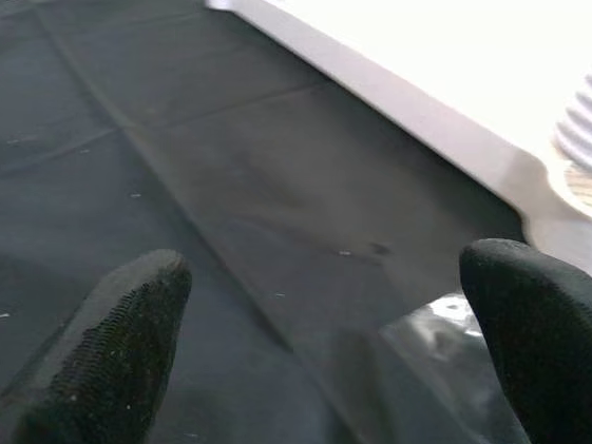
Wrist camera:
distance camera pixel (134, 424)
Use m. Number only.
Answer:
0.070
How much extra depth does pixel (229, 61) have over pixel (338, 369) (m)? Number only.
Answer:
0.200
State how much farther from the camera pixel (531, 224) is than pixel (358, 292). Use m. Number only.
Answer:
0.029
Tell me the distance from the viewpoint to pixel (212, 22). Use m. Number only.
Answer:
0.430
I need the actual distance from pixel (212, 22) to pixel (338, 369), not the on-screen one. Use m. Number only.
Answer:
0.384
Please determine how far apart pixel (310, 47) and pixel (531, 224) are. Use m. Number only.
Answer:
0.233
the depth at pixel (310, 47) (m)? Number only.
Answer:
0.364
